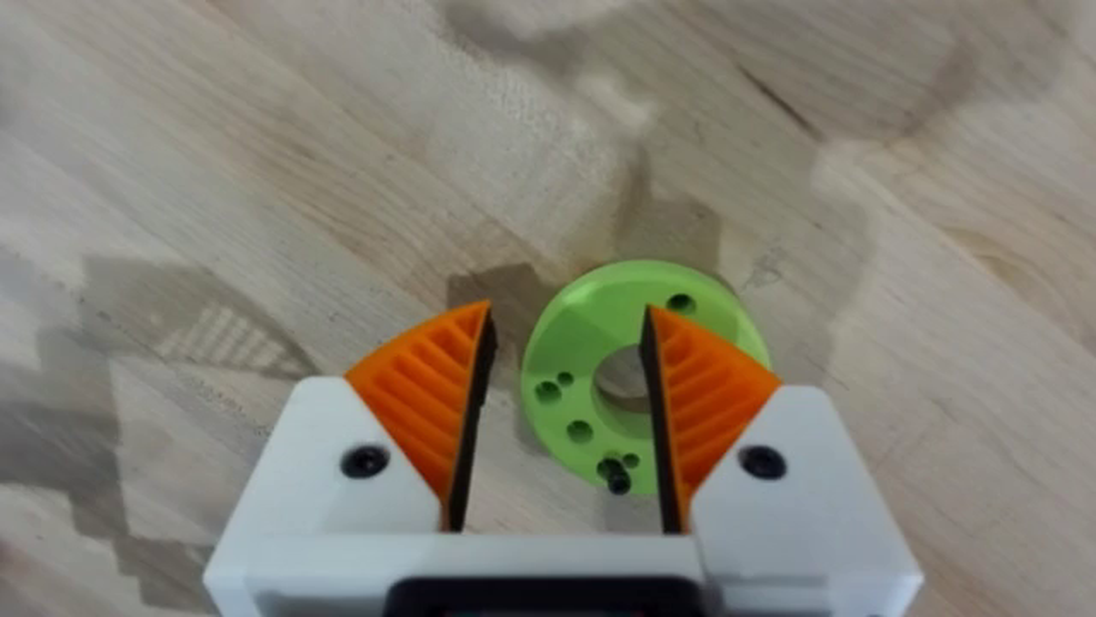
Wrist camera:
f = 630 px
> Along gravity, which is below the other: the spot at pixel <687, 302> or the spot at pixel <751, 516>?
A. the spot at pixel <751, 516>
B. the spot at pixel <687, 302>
B
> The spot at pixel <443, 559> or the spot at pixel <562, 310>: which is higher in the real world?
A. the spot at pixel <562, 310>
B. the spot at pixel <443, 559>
B
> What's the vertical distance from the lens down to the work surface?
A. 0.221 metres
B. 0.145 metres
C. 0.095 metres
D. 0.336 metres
A
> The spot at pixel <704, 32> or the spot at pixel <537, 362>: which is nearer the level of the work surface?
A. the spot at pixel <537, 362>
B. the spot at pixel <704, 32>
B
